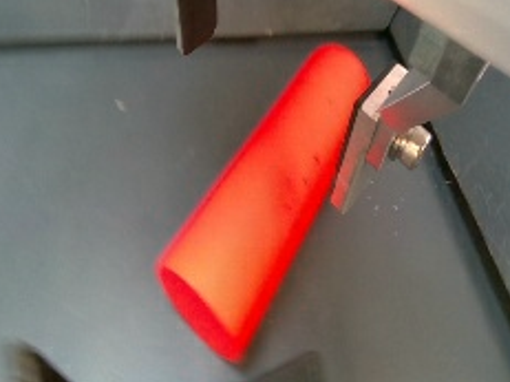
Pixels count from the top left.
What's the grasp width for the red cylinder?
About 4.9 cm.

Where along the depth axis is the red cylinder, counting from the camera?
About 14.9 cm.

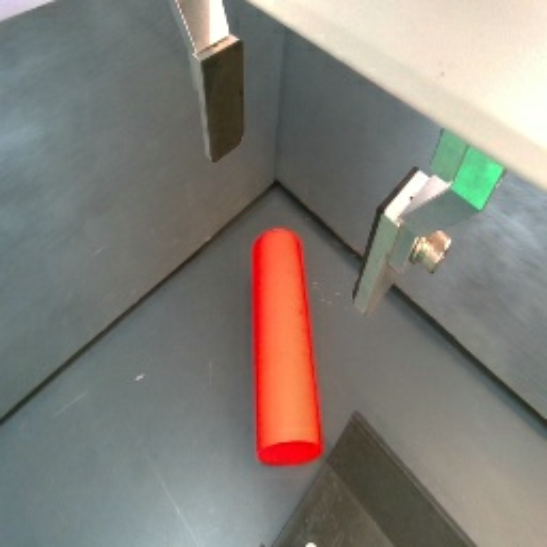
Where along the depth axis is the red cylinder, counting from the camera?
About 24.3 cm.

